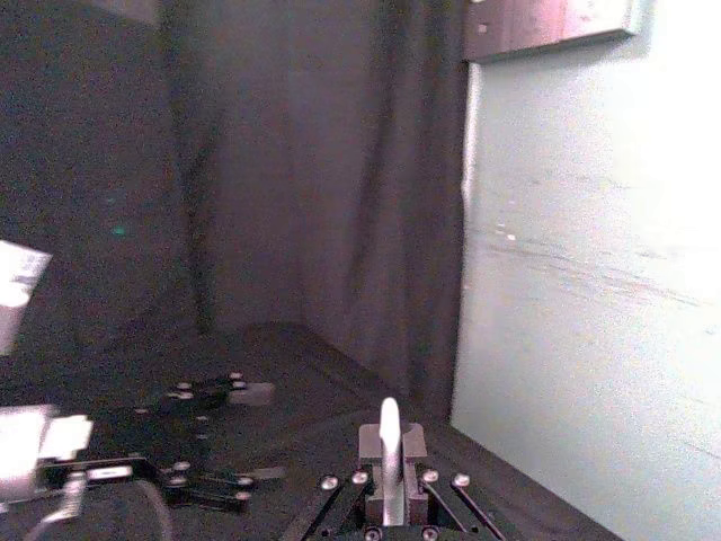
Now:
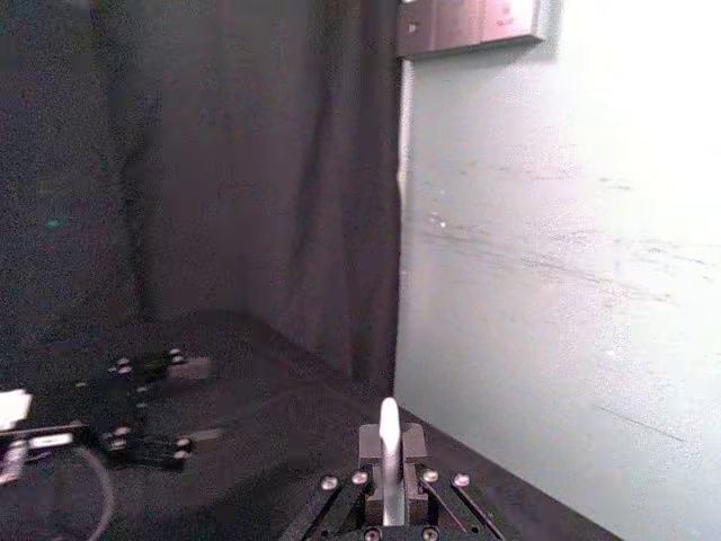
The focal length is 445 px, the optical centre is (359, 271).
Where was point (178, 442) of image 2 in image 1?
[240, 481]
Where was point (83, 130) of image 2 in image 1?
[149, 138]
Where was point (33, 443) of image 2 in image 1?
[92, 474]
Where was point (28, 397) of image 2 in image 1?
[89, 424]
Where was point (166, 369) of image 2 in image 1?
[226, 395]
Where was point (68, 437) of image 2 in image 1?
[127, 470]
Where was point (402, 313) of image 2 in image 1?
[463, 329]
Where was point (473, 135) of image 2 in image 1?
[549, 141]
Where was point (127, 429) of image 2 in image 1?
[187, 465]
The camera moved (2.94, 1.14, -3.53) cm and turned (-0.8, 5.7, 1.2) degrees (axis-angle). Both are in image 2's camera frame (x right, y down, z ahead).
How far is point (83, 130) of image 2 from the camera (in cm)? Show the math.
Match in image 1: (149, 138)
Lens distortion: small
Corrected for the turn = (149, 138) rotated by (0.8, -5.7, -1.2) degrees = (88, 129)
Shift in x = 88 - 83 = 5 px, too small to triangulate
Estimated depth: about 64.3 cm
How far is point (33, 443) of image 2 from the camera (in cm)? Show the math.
Match in image 1: (92, 474)
Lens distortion: small
Corrected for the turn = (92, 474) rotated by (0.8, -5.7, -1.2) degrees = (34, 486)
Shift in y = 486 - 443 = 43 px
Pixels from centre = 486 - 271 = 215 px
Depth = (focal length * move down - pixels from centre * move ahead) / shift = (445 * 1.14 - 215 * (-3.53)) / 43 = (507.3 - (-758.95)) / 43 = 1266.25 / 43 = 29.4 cm
